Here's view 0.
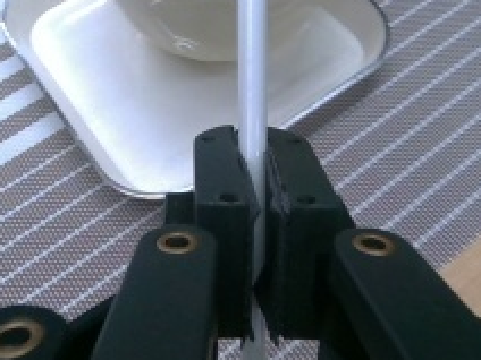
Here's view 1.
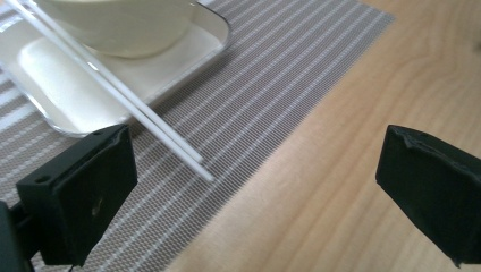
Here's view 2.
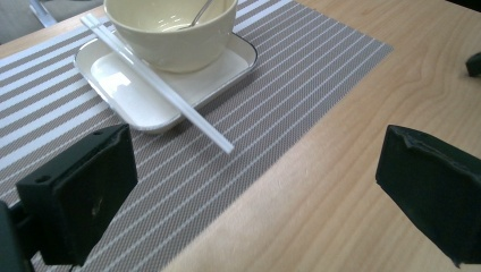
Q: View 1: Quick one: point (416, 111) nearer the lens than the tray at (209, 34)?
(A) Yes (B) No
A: A
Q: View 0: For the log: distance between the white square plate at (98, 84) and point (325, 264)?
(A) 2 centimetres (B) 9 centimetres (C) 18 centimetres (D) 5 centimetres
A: C
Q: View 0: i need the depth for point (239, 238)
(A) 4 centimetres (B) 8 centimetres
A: B
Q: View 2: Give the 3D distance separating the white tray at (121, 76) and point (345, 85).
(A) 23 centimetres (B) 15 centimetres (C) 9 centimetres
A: A
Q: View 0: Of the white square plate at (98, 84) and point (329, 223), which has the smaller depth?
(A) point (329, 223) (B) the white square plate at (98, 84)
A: A
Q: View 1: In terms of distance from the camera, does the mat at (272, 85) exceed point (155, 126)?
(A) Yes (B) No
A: A
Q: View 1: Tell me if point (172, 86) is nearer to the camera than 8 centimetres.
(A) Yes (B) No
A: B
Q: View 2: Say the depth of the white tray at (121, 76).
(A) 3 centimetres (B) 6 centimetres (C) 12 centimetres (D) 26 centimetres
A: D
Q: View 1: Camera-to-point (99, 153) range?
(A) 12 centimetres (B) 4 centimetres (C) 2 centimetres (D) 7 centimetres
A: D
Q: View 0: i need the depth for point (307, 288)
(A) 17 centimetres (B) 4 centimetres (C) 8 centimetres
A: C
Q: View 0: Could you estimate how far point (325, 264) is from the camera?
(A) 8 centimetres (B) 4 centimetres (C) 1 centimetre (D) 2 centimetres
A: A
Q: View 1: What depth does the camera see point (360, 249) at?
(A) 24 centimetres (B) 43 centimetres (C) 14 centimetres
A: C
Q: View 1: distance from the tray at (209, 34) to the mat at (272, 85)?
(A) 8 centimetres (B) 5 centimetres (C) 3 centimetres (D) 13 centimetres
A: A
